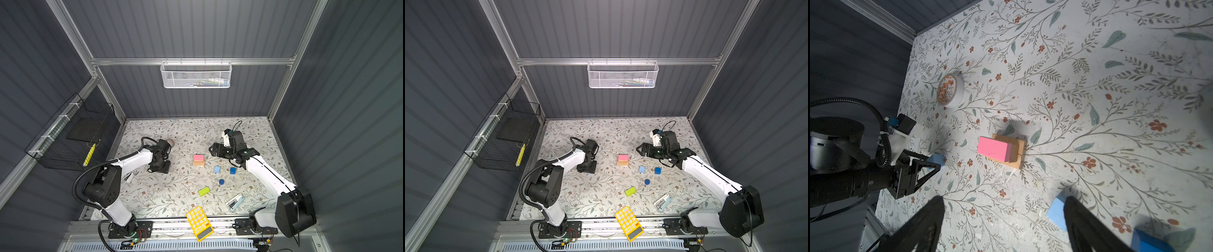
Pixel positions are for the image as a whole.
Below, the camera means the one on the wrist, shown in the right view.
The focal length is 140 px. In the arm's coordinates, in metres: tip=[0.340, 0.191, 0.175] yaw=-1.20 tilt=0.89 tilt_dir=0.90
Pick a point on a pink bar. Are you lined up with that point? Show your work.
Pink bar: at (994, 149)
Going straight down, the gripper lands at: (1056, 180)
Gap right in the picture ≈ -0.082 m
Gap up in the picture ≈ 0.047 m
Picture right, in the arm's axes = (cos(yaw), sin(yaw)) = (cos(-1.20), sin(-1.20)) = (0.362, -0.932)
Picture up, in the arm's axes = (-sin(yaw), cos(yaw)) = (0.932, 0.362)
Move = gap right * picture right + gap up * picture up = -0.082 * (0.362, -0.932) + 0.047 * (0.932, 0.362) = (0.014, 0.093) m
Target = tip + move = (0.340, 0.191) + (0.014, 0.093) = (0.354, 0.284) m
Distance to move = sqrt(0.014^2 + 0.093^2) = 0.094 m
Lined up (within 0.02 m)? 0.094 >= 0.02, so no
